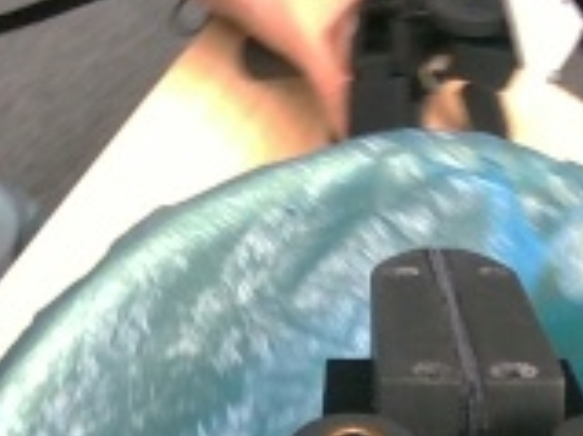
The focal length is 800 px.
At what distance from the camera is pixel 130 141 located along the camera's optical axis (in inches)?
15.59

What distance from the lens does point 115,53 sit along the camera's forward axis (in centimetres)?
129.7

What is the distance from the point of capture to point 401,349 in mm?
86

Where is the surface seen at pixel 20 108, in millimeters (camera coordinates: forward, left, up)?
(1200, 386, 155)

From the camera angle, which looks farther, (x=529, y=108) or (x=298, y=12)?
(x=529, y=108)

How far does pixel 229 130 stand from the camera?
16.38 inches

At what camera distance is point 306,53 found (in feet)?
1.28

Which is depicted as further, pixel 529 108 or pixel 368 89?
pixel 529 108

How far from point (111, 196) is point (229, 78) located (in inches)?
3.93

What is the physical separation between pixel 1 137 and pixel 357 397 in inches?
45.66

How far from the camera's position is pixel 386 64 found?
1.130ft

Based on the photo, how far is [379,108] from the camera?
0.35 m

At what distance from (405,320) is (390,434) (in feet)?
0.07

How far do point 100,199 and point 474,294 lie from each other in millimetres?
293

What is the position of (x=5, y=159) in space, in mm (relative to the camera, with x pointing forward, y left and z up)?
(1154, 393, 79)

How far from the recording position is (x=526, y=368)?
3.19 inches
